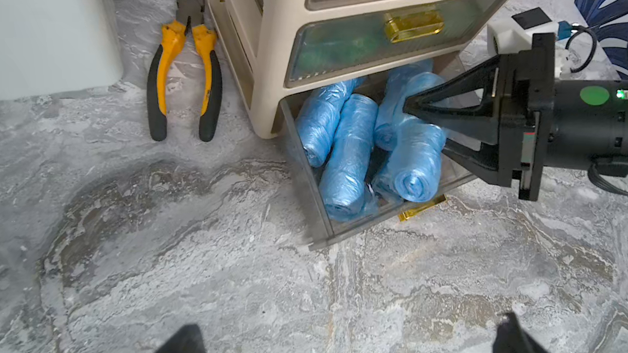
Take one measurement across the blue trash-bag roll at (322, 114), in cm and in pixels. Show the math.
Physical size ≈ 3.4 cm
Endpoints: (302, 105), (338, 122)
Size in pixels = √((338 − 302)² + (122 − 105)²) = 40 px
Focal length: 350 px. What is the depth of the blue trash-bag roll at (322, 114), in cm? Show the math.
Depth = focal length × physical size ÷ size in pixels = 350 × 3.4 ÷ 40 = 29.8 cm
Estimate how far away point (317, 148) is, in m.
0.286
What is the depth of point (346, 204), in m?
0.276
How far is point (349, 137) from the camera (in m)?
0.301
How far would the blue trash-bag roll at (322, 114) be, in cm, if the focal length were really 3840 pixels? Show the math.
Depth = focal length × physical size ÷ size in pixels = 3840 × 3.4 ÷ 40 = 326.4 cm
